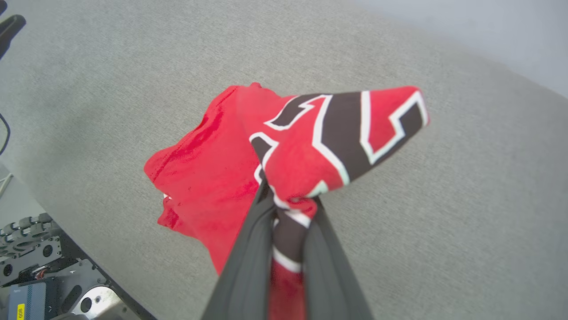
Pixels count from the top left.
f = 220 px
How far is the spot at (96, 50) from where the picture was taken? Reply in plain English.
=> Looks like 32.1 cm.
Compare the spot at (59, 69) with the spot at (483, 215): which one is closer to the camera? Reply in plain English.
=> Going with the spot at (483, 215).
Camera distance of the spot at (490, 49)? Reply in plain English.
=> Roughly 42.6 cm from the viewpoint.
